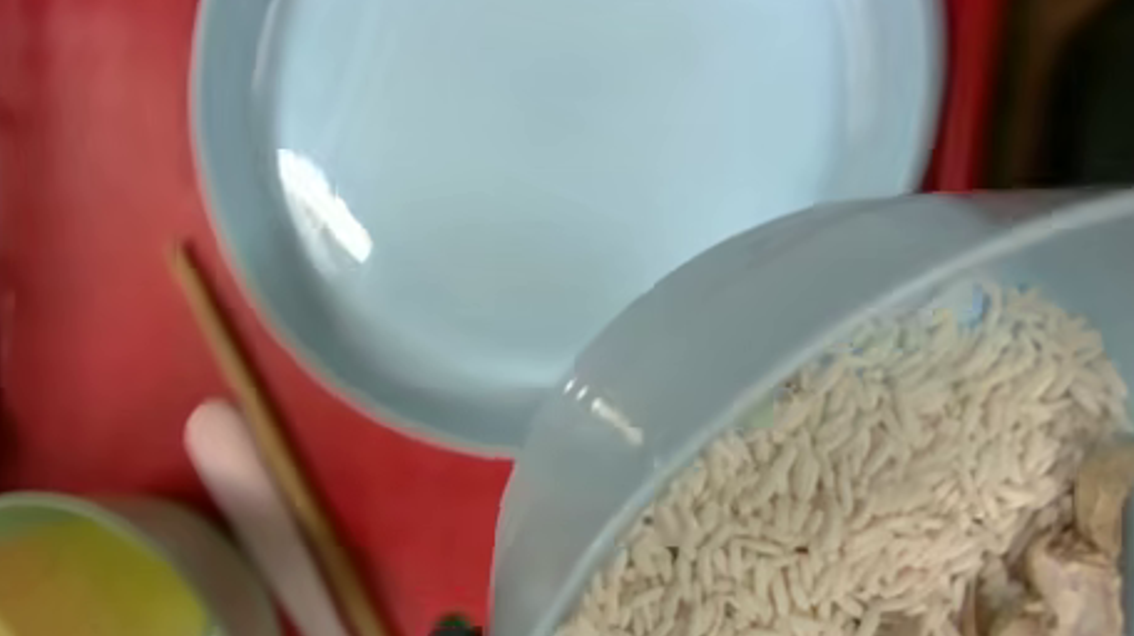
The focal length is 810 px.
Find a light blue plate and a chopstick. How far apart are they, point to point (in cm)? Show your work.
Light blue plate: at (525, 95), depth ≈ 21.7 cm
Chopstick: at (215, 331), depth ≈ 24.4 cm
Difference in the image plane ≈ 11.2 cm
Depth difference = 24.4 − 21.7 = 2.7 cm
Total distance = √(difference in the image plane² + depth difference²) = √(11.2² + 2.7²) = 11.5 cm
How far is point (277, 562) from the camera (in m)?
0.25
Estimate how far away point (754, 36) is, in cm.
20.1
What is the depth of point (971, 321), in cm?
11.4
